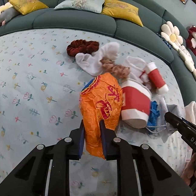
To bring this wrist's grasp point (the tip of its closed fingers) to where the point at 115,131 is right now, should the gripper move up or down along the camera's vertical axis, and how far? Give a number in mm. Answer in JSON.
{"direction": "down", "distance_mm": 30}

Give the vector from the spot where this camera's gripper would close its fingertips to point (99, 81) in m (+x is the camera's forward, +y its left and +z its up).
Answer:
(0.003, -0.010, 0.058)

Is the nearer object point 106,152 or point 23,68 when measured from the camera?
point 106,152

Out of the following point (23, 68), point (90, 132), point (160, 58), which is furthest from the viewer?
point (160, 58)

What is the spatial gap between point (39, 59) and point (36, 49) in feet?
0.178

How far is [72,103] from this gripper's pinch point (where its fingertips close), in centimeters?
6.2

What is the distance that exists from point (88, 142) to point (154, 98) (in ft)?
0.738

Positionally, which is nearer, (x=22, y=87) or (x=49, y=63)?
(x=22, y=87)

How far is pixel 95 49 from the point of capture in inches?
8.60

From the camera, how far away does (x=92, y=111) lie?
10.8 centimetres

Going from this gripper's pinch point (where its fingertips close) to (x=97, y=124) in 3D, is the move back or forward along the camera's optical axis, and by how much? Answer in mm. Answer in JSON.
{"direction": "back", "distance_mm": 25}

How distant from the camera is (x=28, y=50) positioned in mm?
195

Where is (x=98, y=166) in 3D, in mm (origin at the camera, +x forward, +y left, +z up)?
(132, -3, -121)

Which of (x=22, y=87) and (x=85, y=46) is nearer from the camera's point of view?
(x=22, y=87)

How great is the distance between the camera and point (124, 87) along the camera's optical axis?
0.180 metres

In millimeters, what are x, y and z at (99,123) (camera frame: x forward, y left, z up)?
(112, -2, -31)

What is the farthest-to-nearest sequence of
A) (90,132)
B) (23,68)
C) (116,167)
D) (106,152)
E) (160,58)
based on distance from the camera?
(160,58), (23,68), (116,167), (90,132), (106,152)

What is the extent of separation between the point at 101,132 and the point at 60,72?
0.161 metres

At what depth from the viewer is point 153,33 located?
737mm

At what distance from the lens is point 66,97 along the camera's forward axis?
0.565ft

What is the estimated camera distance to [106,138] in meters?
0.083

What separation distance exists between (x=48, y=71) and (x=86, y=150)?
0.184 metres

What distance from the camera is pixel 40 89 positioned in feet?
0.536

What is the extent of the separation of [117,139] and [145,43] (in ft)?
2.753

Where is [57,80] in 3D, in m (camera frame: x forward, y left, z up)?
(0.182, 0.085, 0.037)

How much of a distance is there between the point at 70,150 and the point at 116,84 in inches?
4.91

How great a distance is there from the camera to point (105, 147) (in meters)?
0.073
